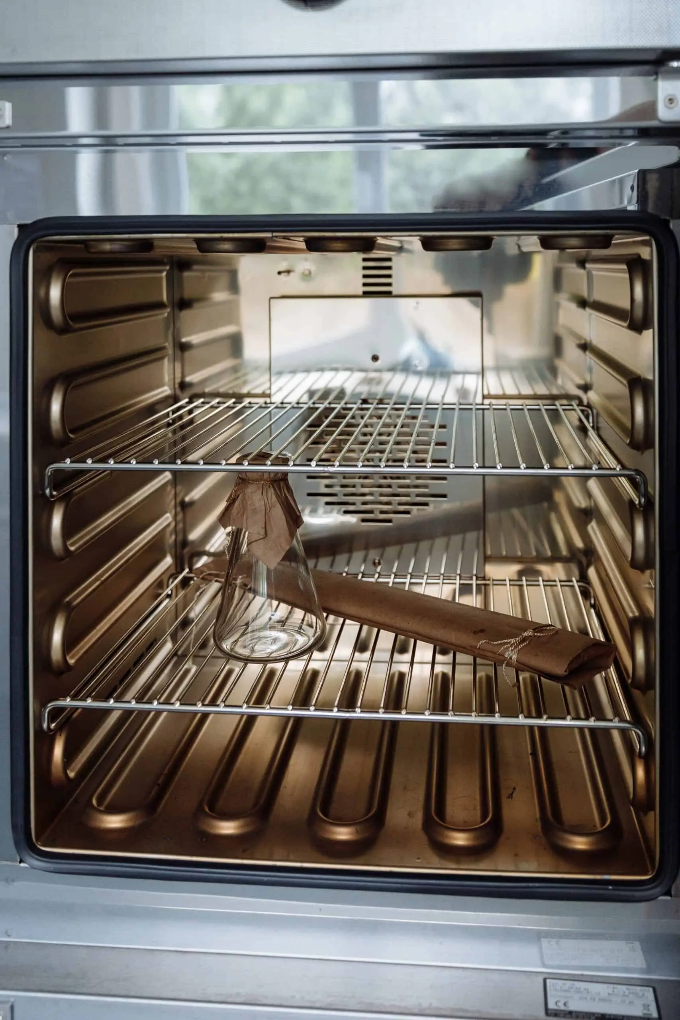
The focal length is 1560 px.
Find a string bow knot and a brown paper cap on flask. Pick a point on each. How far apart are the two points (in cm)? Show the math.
String bow knot: pixel (518, 645), depth: about 116.4 cm
Brown paper cap on flask: pixel (264, 510), depth: about 113.4 cm
Offset in the image plane: about 21.3 cm
Depth offset = 116.4 - 113.4 = 3.0 cm
Total distance = sqrt(offset in the image plane^2 + depth offset^2) = sqrt(21.3^2 + 3.0^2) = 21.5 cm
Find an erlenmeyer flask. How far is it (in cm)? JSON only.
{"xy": [266, 576], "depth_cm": 117.0}
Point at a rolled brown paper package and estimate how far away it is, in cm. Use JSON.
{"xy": [457, 626], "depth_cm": 121.0}
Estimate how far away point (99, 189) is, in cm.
100.6
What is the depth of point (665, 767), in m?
1.007
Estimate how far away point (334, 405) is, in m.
1.366
